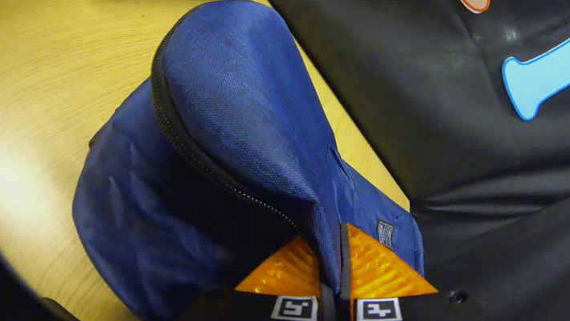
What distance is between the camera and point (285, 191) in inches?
3.75

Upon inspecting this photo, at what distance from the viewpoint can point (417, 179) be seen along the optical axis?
0.570 metres

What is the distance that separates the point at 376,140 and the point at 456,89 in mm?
218

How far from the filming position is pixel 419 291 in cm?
7.8

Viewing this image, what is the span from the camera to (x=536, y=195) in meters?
0.453

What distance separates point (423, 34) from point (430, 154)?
0.975 ft

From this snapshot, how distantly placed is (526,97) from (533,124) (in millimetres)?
77

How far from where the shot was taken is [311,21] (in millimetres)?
451

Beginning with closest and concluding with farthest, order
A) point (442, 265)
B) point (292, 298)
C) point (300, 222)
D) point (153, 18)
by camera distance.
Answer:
1. point (292, 298)
2. point (300, 222)
3. point (153, 18)
4. point (442, 265)

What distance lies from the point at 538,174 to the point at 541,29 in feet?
1.370

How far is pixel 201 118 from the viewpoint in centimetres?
8.9

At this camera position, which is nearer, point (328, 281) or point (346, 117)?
point (328, 281)

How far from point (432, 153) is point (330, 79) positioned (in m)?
0.296

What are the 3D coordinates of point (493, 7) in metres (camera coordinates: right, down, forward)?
(0.365, -0.303, 0.269)

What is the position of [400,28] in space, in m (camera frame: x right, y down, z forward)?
(0.208, -0.276, 0.384)

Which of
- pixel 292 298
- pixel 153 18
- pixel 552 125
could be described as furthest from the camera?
pixel 552 125

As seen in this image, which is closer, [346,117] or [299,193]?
[299,193]

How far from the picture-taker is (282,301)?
78 mm

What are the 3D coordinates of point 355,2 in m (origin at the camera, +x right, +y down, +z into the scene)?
(0.121, -0.338, 0.389)

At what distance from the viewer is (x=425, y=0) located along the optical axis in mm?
327

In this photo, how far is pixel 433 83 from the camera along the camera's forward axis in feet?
1.368

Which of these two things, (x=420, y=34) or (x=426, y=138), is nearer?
(x=420, y=34)

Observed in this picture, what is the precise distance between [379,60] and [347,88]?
9.7cm
